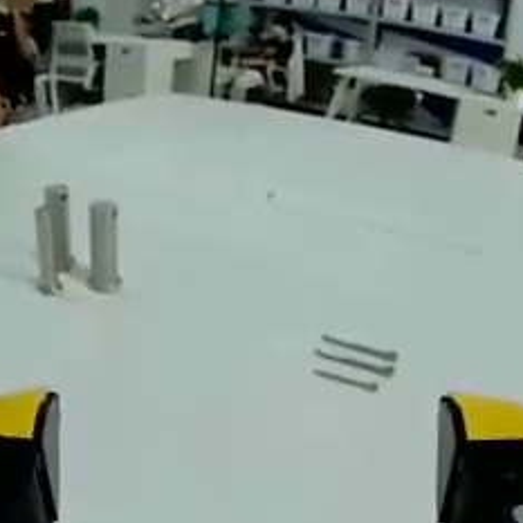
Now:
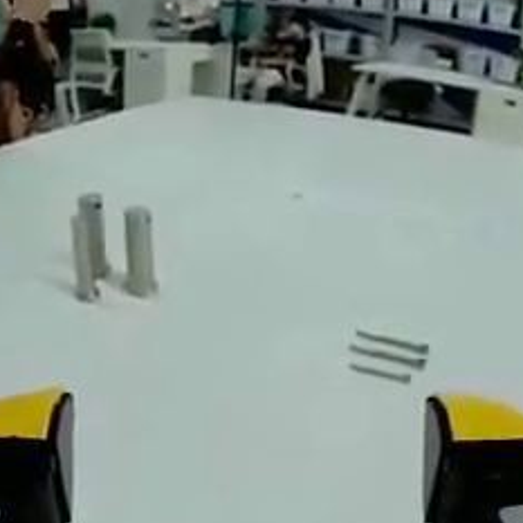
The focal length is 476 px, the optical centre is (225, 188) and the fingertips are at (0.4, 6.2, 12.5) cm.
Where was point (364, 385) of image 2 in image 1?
[332, 391]
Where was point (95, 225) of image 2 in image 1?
[60, 218]
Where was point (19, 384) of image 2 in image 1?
out of view
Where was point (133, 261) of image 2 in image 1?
[97, 256]
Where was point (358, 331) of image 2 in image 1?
[324, 336]
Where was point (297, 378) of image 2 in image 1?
[263, 382]
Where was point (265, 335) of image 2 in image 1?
[232, 337]
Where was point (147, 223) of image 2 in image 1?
[112, 217]
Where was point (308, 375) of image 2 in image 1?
[274, 380]
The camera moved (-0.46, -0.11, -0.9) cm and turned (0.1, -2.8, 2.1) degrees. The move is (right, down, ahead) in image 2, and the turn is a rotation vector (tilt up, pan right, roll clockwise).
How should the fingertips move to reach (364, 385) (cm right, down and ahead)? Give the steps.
Match in image 1: (332, 391)
Lens distortion: too large to triangulate
Depth: about 26.0 cm
Right of the camera: about 8.3 cm
Down from the camera: about 11.9 cm
From the fingertips = (right, down, depth) - fingertips = (8.3, 11.9, 26.0) - (0.4, 6.2, 12.5) = (7.9, 5.7, 13.5) cm
Between the fingers? no
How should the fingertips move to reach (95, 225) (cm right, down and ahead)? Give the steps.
Match in image 1: (60, 218)
Lens distortion: small
Without the rotation = (60, 218) rotated by (-0.1, 2.8, -2.1) degrees = (87, 224)
Parallax in x = 87 - 95 = -8 px, too small to triangulate
Depth: about 35.8 cm
Right of the camera: about -10.1 cm
Down from the camera: about 2.9 cm
From the fingertips = (right, down, depth) - fingertips = (-10.1, 2.9, 35.8) - (0.4, 6.2, 12.5) = (-10.5, -3.3, 23.3) cm
Between the fingers? no
